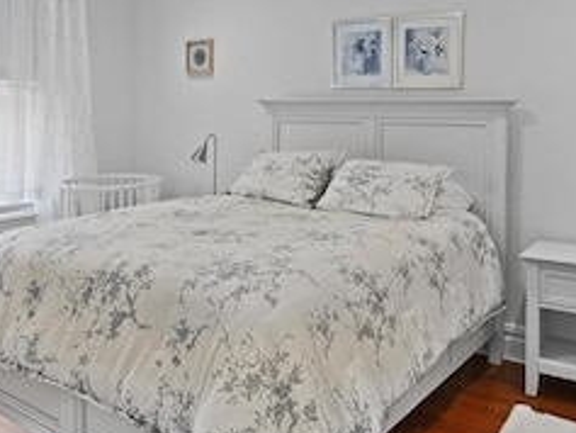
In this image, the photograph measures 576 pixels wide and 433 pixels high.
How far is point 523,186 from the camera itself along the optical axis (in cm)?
346

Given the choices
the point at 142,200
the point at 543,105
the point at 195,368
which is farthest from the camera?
the point at 142,200

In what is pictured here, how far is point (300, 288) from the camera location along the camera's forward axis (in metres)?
2.11

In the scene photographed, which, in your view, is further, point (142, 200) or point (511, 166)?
point (142, 200)

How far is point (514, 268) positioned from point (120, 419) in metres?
2.21

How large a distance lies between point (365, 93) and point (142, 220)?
164 centimetres

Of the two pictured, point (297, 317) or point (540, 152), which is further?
point (540, 152)

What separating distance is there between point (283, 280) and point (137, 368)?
515mm

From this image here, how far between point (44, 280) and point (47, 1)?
109 inches

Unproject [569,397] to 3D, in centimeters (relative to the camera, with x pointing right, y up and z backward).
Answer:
(129, -80, -314)

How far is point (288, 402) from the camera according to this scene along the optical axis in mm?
1886

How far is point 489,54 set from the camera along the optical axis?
3.49 meters

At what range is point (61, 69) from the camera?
4580 mm

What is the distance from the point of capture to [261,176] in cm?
390

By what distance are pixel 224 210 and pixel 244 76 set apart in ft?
4.89

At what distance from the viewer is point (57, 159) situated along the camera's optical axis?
4655 mm

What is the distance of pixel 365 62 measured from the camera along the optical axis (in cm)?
394

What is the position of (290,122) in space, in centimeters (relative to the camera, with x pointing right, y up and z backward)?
(2, 64, -428)

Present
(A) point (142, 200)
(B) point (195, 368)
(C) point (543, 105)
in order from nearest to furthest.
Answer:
(B) point (195, 368) → (C) point (543, 105) → (A) point (142, 200)

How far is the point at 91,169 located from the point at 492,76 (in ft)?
9.56

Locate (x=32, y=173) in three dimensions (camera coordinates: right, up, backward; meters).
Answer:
(-1.77, 0.32, -4.57)

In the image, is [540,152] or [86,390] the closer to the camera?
[86,390]

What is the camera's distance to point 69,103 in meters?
4.65
